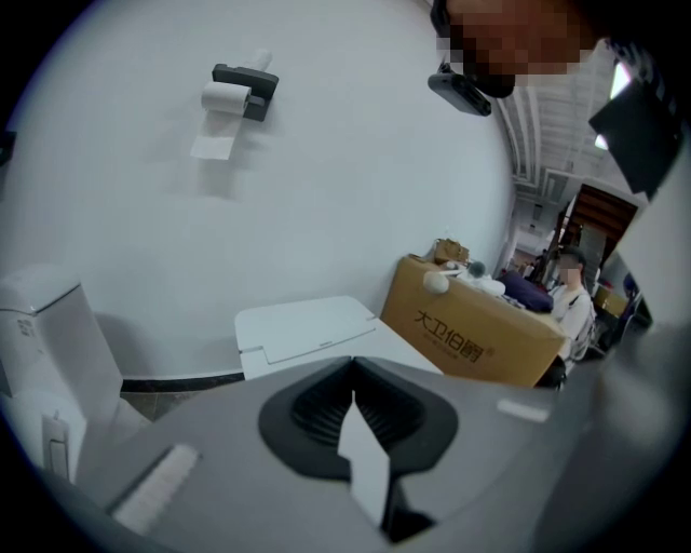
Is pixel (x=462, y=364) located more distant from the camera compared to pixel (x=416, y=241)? no
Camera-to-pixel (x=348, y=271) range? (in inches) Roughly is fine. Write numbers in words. twenty-eight inches
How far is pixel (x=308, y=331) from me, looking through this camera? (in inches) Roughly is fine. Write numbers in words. fifteen inches
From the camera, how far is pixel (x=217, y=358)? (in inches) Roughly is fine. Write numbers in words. twenty inches
